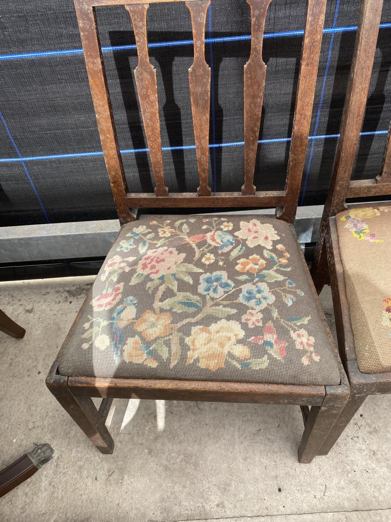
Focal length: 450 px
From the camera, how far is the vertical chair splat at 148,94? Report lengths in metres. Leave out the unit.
0.913
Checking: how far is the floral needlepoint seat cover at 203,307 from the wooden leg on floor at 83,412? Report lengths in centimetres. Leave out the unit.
32.3
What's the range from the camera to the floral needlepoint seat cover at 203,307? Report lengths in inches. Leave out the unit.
33.5
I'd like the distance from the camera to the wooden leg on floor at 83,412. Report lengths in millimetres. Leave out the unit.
888
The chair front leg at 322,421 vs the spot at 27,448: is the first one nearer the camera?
yes
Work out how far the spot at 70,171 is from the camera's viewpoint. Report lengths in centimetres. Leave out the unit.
126.0
